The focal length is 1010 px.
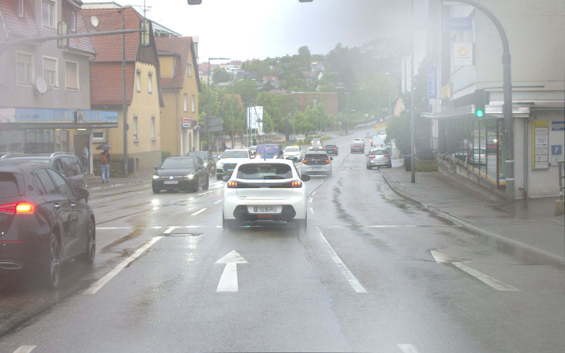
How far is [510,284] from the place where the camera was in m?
11.9

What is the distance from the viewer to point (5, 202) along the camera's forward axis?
34.0 feet

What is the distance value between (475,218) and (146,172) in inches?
1659

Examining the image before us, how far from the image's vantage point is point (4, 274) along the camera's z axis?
10482mm

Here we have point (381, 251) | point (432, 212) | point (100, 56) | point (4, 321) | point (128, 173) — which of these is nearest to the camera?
point (4, 321)

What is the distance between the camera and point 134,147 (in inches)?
2371

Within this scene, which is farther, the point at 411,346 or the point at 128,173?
the point at 128,173

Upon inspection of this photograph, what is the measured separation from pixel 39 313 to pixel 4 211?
1.12m

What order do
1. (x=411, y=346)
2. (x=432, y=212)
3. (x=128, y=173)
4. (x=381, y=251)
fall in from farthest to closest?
(x=128, y=173) > (x=432, y=212) > (x=381, y=251) > (x=411, y=346)

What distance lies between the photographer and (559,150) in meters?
29.3

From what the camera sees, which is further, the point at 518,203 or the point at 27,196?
the point at 518,203

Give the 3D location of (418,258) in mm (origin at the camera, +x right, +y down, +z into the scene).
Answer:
(2037, 1244, 14843)

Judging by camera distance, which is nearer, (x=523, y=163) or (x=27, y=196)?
(x=27, y=196)

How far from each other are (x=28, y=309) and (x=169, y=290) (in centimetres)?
165

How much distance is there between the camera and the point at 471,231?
19.7 metres

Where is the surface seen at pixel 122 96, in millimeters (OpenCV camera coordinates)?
(-9919, -4783, 63324)

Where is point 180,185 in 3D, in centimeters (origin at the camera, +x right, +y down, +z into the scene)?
(-401, 48, 4025)

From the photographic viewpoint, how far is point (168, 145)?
71659 mm

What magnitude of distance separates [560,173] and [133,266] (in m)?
18.7

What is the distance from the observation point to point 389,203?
101ft

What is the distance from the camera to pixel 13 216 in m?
10.5

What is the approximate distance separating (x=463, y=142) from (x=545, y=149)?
17831 millimetres

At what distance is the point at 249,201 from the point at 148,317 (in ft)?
31.8
